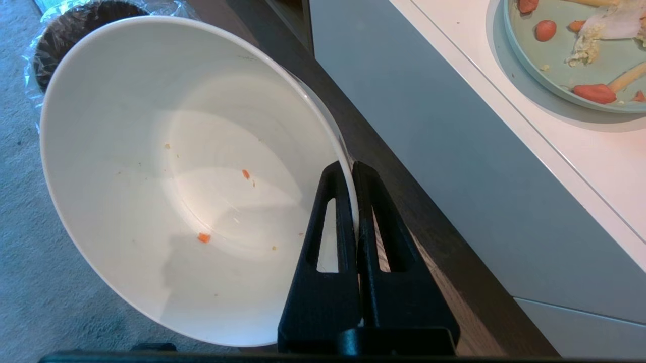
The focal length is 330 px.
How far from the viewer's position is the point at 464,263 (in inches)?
26.17

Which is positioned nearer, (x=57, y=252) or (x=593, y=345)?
(x=593, y=345)

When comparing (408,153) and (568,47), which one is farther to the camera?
(408,153)

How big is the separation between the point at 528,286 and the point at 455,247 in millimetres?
199

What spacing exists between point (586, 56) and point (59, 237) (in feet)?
3.089

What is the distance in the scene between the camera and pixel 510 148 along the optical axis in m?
0.324

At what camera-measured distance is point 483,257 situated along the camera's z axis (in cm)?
55.6

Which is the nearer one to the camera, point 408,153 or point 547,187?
point 547,187

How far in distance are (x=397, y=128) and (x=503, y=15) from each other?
22.7 cm

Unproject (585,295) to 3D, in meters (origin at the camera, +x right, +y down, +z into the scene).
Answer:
(0.296, 0.128, 0.366)

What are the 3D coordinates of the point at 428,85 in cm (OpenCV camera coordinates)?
(12.2, -11.4, 37.9)

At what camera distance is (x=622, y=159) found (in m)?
0.294

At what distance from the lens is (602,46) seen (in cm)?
30.9

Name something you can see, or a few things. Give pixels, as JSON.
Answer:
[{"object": "dish", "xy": [186, 176]}]

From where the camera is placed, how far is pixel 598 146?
0.298 metres

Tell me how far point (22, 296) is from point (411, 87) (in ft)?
2.808

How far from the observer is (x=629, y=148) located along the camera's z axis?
296mm

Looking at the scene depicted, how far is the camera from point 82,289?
26.46 inches
